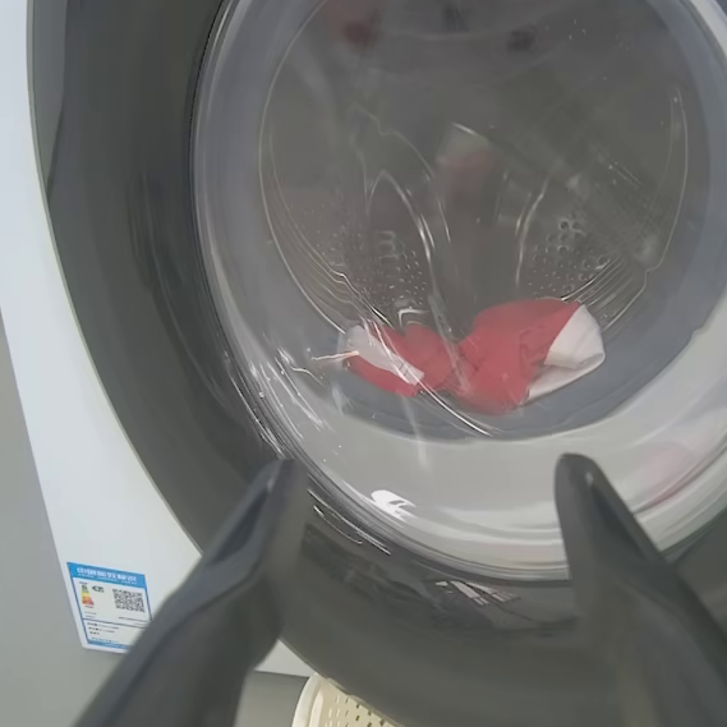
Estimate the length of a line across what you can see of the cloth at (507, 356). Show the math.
Actual size ~ 17.4 cm
Endpoints: (367, 379), (601, 342)
Apparent size = sqrt((601 - 367)**2 + (379 - 342)**2) = 237 px
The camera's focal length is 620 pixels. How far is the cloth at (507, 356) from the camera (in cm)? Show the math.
Depth = focal length * actual size / apparent size = 620 * 17.4 / 237 = 45.5 cm
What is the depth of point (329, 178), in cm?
41.0
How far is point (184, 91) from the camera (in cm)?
33.1
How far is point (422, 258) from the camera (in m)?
0.445
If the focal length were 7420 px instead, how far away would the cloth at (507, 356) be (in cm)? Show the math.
Depth = focal length * actual size / apparent size = 7420 * 17.4 / 237 = 544.8 cm
